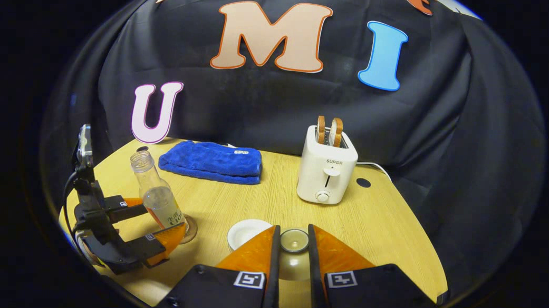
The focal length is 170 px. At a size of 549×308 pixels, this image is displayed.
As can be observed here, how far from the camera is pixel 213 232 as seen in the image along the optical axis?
311 millimetres

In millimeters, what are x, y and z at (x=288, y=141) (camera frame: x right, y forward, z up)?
(55, 652, 53)

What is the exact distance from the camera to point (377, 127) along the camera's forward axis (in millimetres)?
527

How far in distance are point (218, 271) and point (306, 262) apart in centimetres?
7.1

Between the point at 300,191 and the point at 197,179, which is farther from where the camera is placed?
the point at 197,179

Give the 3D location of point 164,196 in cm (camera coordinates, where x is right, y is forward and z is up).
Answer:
(-18.1, 22.5, -7.6)

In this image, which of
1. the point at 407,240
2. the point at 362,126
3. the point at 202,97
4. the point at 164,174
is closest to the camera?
the point at 407,240

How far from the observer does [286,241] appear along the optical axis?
0.12 meters

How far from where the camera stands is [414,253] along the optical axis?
22.8 cm

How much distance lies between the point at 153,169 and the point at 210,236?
198 millimetres

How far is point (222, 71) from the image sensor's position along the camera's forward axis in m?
0.53

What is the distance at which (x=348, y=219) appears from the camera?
1.210 ft

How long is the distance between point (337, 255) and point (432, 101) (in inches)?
27.95

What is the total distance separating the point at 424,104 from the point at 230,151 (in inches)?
30.28

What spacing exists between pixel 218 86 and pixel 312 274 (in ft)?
2.17

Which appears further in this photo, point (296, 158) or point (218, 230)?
point (296, 158)

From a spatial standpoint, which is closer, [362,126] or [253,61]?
[253,61]

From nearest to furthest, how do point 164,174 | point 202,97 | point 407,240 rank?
point 407,240 < point 164,174 < point 202,97

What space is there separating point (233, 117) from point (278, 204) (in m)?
0.42

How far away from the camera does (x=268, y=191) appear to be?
0.46 meters

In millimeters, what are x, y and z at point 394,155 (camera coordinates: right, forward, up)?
(474, 553, -3)

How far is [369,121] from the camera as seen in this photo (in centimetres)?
52.8

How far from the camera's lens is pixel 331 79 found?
19.66 inches
